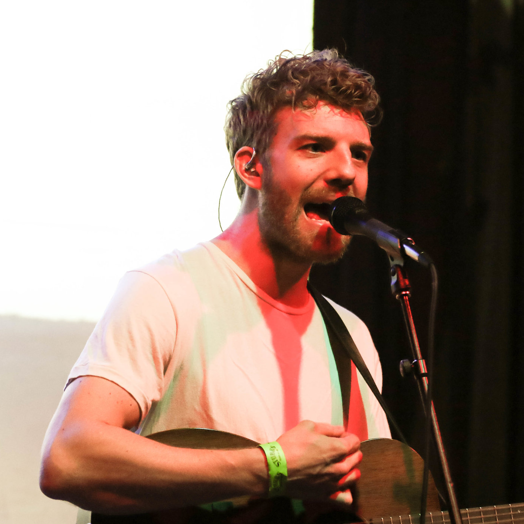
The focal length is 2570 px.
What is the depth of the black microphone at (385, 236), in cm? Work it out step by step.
Edges: (336, 199), (427, 267)
Physical size across the view ≈ 14.6 cm
Apparent size = sqrt((427 - 336)^2 + (267 - 199)^2) = 114 px
Depth = focal length * physical size / apparent size = 2570 * 14.6 / 114 = 329.1 cm
